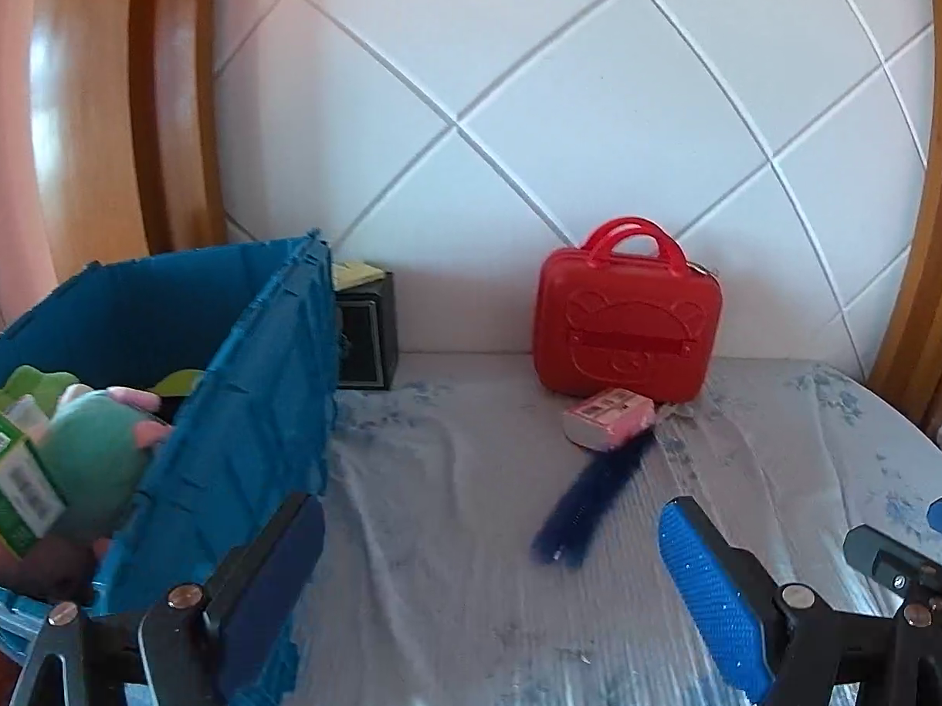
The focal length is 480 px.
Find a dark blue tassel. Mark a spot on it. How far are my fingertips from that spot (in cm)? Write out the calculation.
Where the fingertips would meet: at (488, 490), depth ≈ 13.1 cm
Dark blue tassel: at (594, 504), depth ≈ 58.8 cm
Ahead = object depth - fingertip depth = 58.8 - 13.1 = 45.7 cm
Right of the fingertips ≈ 13.7 cm
Down from the fingertips ≈ 14.4 cm
Total distance = sqrt(ahead^2 + right^2 + down^2) = sqrt(45.7^2 + 13.7^2 + 14.4^2) = 49.8 cm
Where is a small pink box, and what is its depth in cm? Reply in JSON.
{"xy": [605, 423], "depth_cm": 64.1}
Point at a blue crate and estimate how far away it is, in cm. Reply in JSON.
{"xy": [242, 403], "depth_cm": 29.2}
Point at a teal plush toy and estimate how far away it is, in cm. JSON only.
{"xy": [96, 465], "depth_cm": 21.0}
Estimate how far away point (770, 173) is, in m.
0.740
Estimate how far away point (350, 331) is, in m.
0.725
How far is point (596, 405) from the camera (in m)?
0.689
